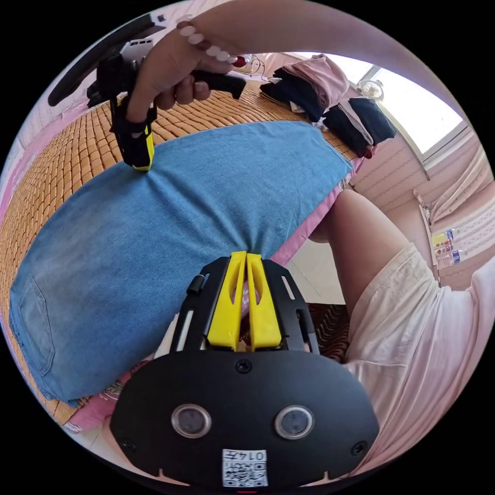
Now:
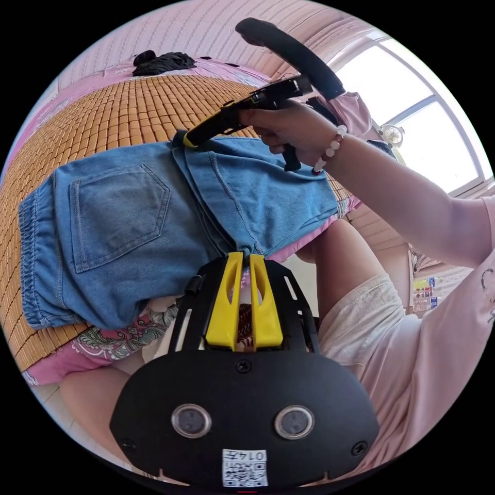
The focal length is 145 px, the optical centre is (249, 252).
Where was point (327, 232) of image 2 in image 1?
[335, 207]
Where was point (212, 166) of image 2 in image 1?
moved
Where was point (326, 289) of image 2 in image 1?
[349, 273]
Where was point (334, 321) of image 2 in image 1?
[366, 311]
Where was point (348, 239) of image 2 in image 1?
[361, 211]
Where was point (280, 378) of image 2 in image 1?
on the gripper
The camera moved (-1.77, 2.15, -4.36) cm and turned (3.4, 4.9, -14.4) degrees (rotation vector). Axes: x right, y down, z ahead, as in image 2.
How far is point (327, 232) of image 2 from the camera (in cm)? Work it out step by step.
Match in image 1: (335, 207)
Lens distortion: too large to triangulate
Depth by eye ~ 41.1 cm
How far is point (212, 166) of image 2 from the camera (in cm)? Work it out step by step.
Match in image 1: it moved, so can't triangulate
Depth by eye ~ 20.8 cm
